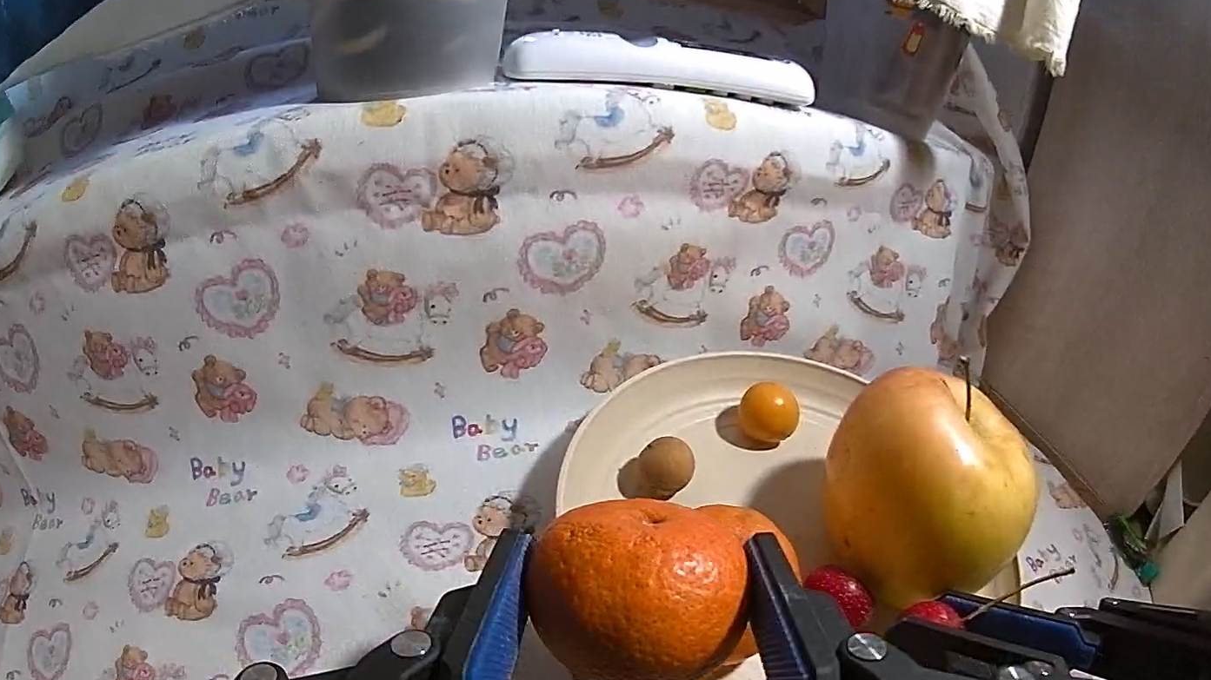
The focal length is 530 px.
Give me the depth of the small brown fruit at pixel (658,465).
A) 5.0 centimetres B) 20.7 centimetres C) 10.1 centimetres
B
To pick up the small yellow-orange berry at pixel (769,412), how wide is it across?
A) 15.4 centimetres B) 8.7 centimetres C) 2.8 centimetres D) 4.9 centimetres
C
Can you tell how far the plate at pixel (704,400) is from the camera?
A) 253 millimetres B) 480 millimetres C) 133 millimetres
A
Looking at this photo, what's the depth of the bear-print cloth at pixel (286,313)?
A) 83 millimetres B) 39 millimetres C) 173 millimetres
C
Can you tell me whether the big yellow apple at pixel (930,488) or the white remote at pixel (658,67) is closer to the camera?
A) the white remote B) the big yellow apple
B
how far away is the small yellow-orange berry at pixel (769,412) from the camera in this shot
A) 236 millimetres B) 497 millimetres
A
